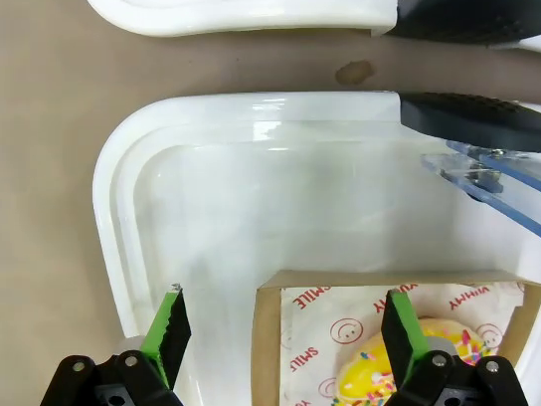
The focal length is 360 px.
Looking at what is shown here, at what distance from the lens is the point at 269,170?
0.151 meters

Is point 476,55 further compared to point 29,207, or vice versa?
point 29,207

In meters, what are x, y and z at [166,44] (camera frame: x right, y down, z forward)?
(-0.047, -0.071, 0.147)

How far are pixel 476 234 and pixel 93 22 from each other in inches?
8.45

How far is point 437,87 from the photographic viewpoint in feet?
0.475

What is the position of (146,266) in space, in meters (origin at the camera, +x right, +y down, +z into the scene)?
(-0.057, 0.029, 0.158)

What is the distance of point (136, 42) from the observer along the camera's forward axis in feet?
0.480

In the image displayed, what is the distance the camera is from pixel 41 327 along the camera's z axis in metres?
0.207

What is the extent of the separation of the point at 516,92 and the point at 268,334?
174 millimetres

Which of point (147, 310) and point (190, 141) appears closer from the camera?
point (190, 141)

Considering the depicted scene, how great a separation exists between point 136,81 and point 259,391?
0.173 m

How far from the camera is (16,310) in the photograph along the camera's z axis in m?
0.204

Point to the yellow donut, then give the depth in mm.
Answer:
(361,376), 159 mm

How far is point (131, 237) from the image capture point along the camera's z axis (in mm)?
152

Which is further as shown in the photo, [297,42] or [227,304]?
[227,304]

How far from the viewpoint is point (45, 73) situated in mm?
152

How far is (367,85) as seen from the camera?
0.484 ft

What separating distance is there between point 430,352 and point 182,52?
0.151 m
